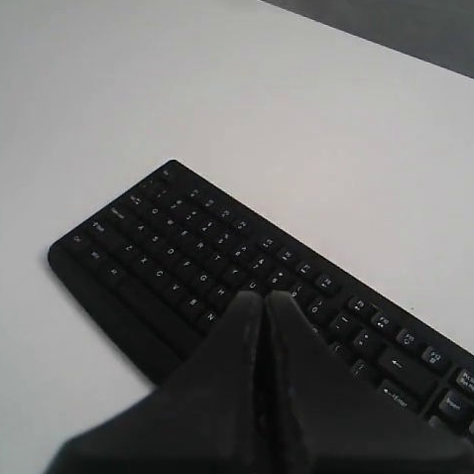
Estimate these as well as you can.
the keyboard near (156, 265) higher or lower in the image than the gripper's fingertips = higher
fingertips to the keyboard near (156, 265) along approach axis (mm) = 240
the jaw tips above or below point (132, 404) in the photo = above
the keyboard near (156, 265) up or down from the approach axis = down
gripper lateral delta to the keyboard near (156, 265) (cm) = 7.6 to the left
